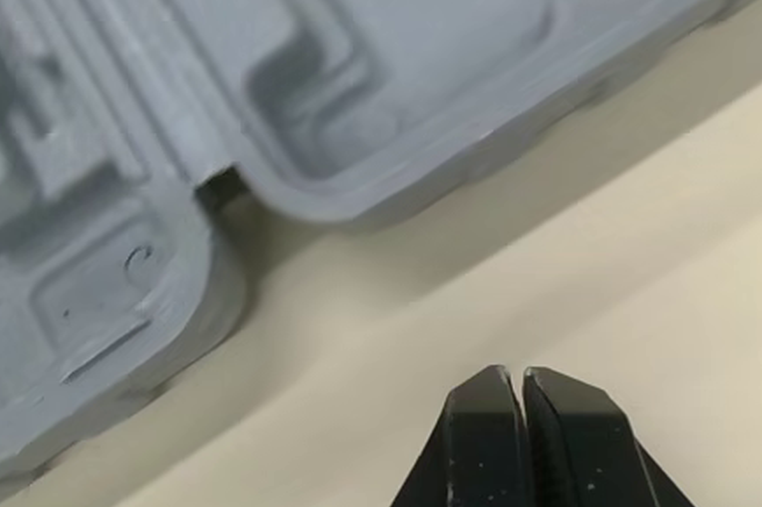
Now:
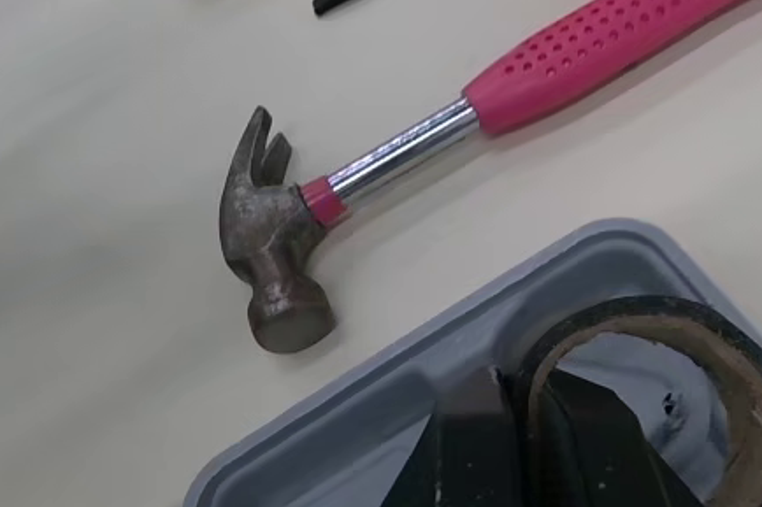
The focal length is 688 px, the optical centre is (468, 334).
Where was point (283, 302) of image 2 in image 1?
out of view
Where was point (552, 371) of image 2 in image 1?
on the gripper
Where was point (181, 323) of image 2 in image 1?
out of view
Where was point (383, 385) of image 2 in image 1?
out of view
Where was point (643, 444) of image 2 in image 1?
on the gripper
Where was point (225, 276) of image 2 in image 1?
out of view
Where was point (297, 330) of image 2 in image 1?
out of view
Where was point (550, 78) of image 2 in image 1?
out of view
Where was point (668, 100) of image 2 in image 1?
out of view
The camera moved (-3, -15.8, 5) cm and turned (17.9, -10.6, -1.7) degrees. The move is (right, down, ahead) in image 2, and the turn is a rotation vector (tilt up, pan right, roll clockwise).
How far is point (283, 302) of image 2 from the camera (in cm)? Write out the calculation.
In image 1: out of view, so can't triangulate
Depth by eye ≈ 17.0 cm
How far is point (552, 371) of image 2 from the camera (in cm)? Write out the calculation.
In image 1: it moves with the camera, so can't triangulate
Depth by eye ≈ 8.8 cm
